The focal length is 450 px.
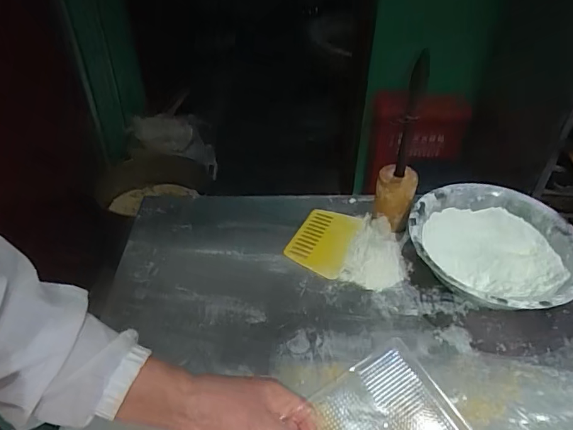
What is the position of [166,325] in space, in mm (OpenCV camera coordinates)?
(-191, 176, 720)

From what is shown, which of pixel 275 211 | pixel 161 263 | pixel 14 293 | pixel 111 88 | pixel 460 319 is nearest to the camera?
pixel 14 293

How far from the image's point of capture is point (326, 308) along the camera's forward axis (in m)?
0.739

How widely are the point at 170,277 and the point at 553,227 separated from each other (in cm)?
68.2

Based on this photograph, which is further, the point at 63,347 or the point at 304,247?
the point at 304,247

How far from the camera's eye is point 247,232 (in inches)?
34.71

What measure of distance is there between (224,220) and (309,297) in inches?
10.34

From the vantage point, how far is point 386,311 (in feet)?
2.394

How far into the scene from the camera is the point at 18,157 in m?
1.759

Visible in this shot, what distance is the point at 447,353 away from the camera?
26.54 inches

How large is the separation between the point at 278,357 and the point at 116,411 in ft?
1.039

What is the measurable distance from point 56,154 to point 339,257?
141.3 cm

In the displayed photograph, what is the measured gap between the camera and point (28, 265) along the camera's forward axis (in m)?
0.407

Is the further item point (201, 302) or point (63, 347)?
point (201, 302)

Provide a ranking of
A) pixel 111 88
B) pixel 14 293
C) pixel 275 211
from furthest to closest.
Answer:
pixel 111 88, pixel 275 211, pixel 14 293

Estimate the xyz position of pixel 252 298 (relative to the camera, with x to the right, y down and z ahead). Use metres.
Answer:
(-0.057, 0.140, 0.758)

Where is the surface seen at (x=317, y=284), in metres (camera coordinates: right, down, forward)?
(0.054, 0.120, 0.774)

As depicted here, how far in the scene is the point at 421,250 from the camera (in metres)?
0.731

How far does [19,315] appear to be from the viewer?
37.7cm

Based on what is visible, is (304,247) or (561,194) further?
(561,194)

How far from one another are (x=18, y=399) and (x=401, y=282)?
0.580 m

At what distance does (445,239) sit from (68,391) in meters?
0.648

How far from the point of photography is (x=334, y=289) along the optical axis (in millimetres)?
765
